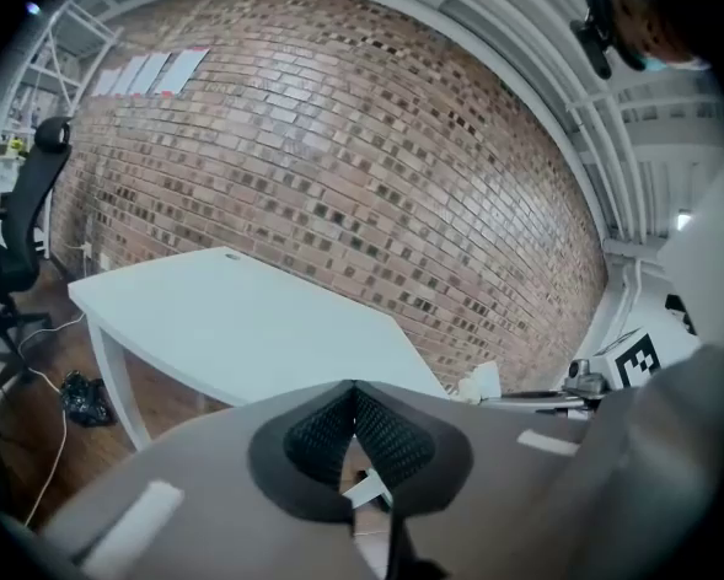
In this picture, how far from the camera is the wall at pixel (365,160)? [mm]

655 millimeters.

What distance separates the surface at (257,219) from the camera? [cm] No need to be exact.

64 centimeters.

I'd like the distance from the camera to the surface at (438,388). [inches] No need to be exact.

17 inches.

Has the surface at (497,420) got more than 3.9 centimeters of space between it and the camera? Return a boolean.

True

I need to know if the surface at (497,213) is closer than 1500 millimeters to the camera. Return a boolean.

True

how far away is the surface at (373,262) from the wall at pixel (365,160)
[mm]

425 millimeters.

